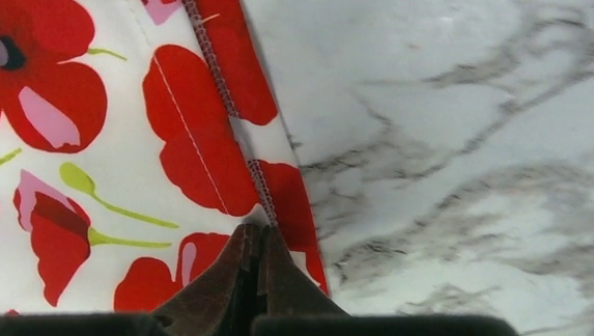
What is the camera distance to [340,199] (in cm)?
14.3

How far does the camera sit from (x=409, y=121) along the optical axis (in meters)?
0.128

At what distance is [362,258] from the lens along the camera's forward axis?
0.510ft

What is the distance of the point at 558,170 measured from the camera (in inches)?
5.19

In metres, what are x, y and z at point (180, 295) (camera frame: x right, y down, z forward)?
(-0.023, 0.025, 0.088)

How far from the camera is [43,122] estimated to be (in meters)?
0.134

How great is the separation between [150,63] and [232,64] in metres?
0.023

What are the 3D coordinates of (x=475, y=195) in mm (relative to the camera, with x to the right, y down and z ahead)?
(54, 8, 139)

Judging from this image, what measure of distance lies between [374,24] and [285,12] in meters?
0.023

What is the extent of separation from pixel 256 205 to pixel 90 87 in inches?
2.39

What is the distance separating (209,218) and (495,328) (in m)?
0.122

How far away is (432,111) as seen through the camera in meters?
0.125

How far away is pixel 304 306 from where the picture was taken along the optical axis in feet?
0.266

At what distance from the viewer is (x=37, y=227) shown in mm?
155

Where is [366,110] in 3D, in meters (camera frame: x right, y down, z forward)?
(0.019, -0.016, 0.127)

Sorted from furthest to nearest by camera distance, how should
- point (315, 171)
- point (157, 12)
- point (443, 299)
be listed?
point (443, 299) → point (315, 171) → point (157, 12)

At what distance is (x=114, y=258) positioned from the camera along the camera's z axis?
6.27 inches

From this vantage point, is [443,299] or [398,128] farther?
[443,299]

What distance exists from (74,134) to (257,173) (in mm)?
58

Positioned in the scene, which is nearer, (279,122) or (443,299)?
(279,122)

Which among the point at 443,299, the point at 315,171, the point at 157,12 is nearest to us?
the point at 157,12

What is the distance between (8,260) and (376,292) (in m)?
0.138

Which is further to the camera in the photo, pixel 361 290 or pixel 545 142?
pixel 361 290
